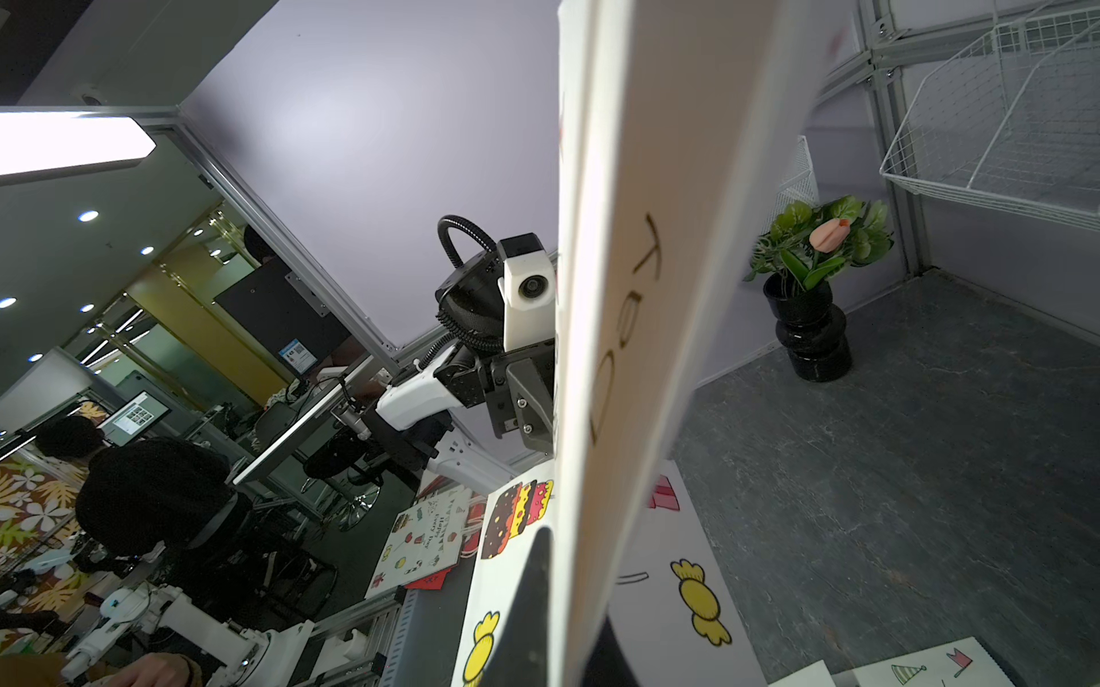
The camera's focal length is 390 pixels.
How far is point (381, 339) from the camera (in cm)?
84.2
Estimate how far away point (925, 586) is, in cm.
42.3
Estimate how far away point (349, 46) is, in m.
0.606
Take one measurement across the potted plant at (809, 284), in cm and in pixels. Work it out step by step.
True size ≈ 24.0 cm
Endpoints: (787, 350), (840, 198)
Size in pixels = √((840 - 787)² + (350 - 198)²) = 161 px
